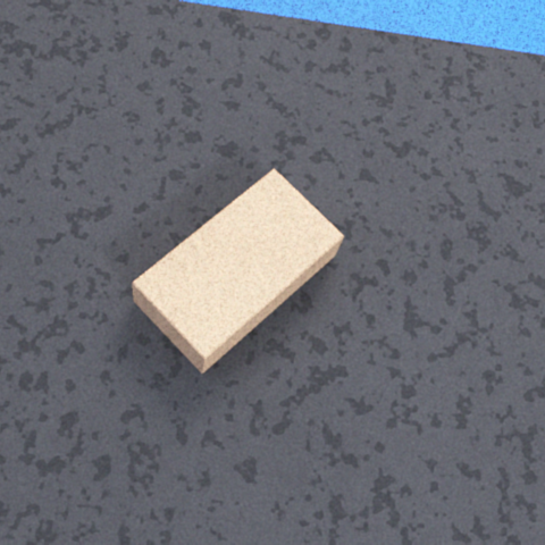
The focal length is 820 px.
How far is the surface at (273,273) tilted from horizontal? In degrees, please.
0
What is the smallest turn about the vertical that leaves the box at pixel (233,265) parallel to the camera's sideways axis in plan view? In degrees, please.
44
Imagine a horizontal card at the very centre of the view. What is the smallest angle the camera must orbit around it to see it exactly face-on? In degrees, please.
23
